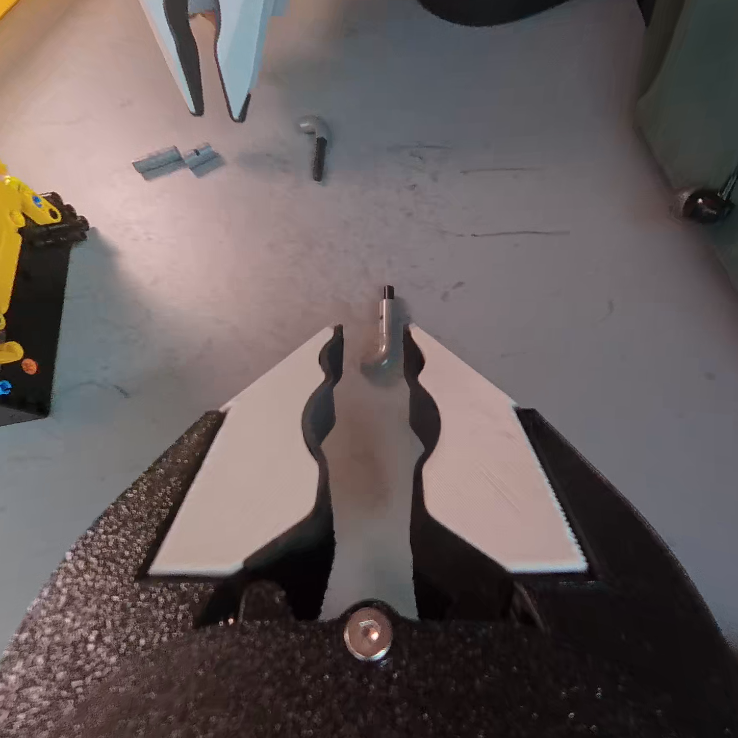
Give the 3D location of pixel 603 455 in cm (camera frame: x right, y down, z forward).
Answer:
(8.8, 3.3, 15.0)

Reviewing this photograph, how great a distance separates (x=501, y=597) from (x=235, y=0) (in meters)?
0.233

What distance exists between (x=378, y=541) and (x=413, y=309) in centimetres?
9.6

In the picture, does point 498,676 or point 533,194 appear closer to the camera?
point 498,676

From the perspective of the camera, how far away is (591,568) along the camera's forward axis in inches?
2.46

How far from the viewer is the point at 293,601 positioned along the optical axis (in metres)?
0.145

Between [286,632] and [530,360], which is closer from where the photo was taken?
[286,632]

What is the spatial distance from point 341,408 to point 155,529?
0.103m

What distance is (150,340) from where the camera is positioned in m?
0.191

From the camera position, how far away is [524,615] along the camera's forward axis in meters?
0.061

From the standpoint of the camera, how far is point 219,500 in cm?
7.5

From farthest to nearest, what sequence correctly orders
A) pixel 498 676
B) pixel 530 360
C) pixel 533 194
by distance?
pixel 533 194
pixel 530 360
pixel 498 676

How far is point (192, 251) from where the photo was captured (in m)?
0.206

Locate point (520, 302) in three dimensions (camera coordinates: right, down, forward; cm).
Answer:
(6.6, -2.8, 17.5)

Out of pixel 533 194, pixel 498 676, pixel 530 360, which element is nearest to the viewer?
pixel 498 676

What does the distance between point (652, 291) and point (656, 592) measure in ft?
0.488

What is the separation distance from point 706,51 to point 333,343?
0.178 metres

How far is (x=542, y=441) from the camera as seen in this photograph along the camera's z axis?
0.086 m

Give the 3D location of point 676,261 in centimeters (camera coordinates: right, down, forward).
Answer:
(13.2, -4.5, 17.2)

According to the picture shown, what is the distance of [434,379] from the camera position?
107 mm

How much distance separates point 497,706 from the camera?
0.148ft

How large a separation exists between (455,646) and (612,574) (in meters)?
0.029
